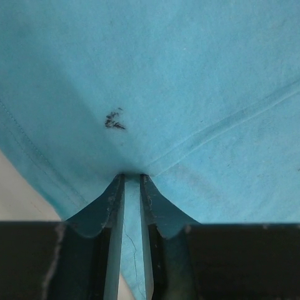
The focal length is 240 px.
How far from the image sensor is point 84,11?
113 millimetres

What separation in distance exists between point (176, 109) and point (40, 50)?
7.9 centimetres

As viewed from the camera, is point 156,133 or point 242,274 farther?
point 156,133

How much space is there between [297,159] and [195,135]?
7.1 centimetres

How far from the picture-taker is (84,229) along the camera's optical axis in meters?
0.07

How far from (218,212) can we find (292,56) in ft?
0.36

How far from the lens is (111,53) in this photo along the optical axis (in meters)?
0.12

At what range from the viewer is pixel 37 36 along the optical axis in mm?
115

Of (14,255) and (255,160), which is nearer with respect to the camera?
(14,255)

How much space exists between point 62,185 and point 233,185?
116 mm

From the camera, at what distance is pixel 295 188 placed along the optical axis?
171mm

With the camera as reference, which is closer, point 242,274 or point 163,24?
point 242,274

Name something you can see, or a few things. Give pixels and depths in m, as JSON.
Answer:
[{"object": "turquoise cloth", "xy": [194, 75], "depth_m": 0.133}]

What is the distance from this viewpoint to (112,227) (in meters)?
0.07

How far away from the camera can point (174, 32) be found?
0.12 metres

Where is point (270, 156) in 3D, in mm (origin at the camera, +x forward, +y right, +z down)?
(159, 78, 4)

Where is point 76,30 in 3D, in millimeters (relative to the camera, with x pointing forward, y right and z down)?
(116, -37, -60)

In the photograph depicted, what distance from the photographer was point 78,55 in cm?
12.1
